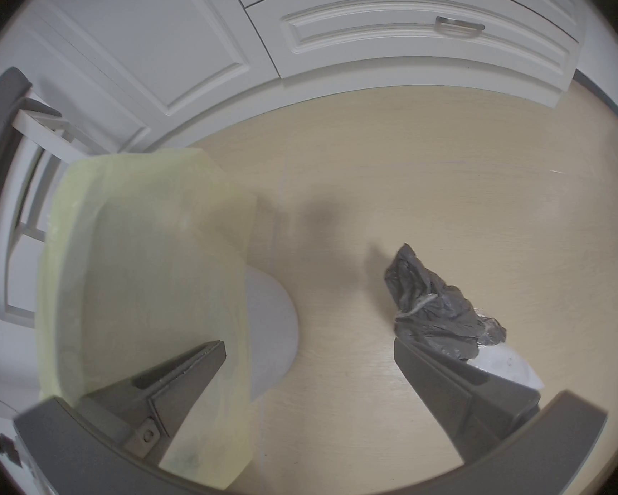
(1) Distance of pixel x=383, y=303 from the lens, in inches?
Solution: 8.8 in
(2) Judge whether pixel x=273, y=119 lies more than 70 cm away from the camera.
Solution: no
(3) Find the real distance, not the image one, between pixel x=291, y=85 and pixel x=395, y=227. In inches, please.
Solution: 16.2 in
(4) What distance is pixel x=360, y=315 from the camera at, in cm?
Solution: 22.9 cm
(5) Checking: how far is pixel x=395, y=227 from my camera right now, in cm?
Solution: 24.9 cm
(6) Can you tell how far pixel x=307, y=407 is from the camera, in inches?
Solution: 8.2 in
